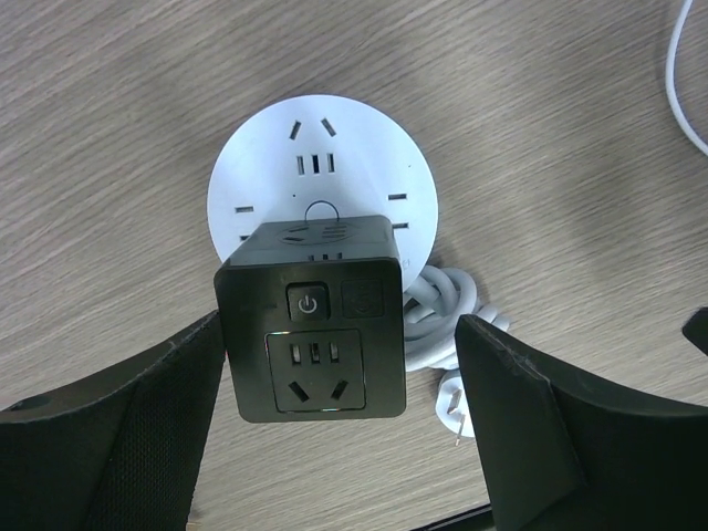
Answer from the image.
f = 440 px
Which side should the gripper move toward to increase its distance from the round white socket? right
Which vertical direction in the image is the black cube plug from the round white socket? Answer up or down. down
